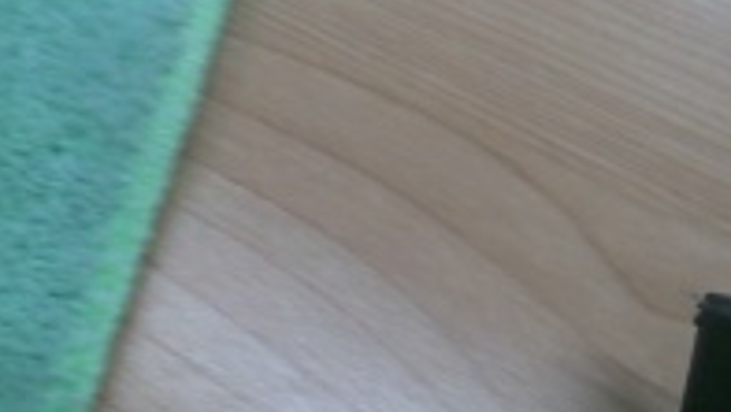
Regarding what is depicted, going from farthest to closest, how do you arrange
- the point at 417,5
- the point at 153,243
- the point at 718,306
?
the point at 417,5 → the point at 153,243 → the point at 718,306

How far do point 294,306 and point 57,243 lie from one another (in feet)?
0.111

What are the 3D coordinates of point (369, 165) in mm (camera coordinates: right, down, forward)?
(0, -6, 119)

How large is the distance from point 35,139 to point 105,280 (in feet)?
0.084

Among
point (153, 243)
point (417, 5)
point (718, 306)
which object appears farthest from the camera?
point (417, 5)

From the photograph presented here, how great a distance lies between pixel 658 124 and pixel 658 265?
0.93 inches

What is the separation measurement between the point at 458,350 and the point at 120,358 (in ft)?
0.143

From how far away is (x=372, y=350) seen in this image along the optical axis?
0.105m

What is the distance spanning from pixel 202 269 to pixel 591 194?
5.6cm

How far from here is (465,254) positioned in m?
0.114

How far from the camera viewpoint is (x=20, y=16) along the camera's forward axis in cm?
12.4

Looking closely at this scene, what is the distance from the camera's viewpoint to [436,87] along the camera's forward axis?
5.04 inches

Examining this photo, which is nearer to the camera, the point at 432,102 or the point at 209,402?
the point at 209,402

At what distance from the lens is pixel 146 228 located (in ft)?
0.357

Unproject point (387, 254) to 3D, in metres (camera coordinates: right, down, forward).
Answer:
(0.003, 0.007, 0.113)

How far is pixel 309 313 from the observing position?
0.349 feet

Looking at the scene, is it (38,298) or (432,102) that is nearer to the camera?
(38,298)

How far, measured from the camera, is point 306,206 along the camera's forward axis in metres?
0.114

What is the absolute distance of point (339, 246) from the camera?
0.112 m

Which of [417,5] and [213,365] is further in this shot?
[417,5]

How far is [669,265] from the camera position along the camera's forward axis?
118 mm

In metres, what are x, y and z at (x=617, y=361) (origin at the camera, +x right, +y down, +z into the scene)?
(0.032, 0.020, 0.110)

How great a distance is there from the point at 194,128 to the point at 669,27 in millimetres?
77
